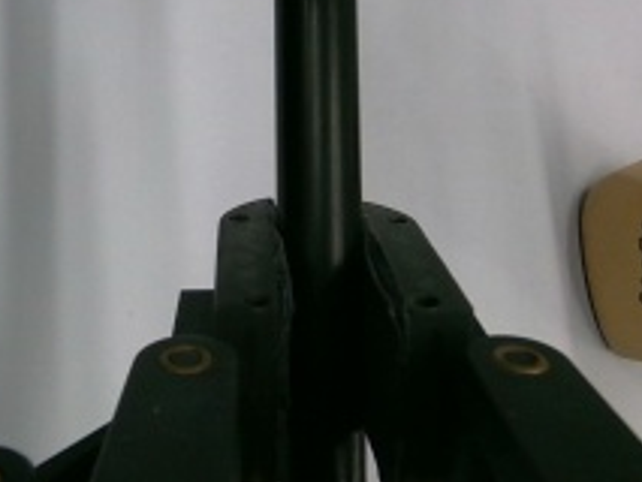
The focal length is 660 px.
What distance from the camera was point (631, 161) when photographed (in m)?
0.308

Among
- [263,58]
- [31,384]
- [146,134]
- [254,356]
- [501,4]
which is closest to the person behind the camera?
[254,356]

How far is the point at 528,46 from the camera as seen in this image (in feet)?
0.924

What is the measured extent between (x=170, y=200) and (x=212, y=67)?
1.78 inches

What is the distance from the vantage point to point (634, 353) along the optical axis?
270mm

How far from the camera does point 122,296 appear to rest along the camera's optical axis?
17.5cm

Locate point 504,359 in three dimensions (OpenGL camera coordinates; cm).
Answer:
(1.8, -1.2, -6.8)

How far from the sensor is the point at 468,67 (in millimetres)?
260

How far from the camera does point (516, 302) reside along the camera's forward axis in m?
0.256

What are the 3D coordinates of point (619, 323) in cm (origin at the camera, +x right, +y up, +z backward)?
(11.3, -3.2, -26.5)

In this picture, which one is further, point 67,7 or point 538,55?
point 538,55

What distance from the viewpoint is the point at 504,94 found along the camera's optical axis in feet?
0.883

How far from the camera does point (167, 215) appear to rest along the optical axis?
0.608 ft

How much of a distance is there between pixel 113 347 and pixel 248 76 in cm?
9.4

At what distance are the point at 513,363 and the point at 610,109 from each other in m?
0.271

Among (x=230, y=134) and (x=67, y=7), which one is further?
(x=230, y=134)

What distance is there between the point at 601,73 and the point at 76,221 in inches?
9.62
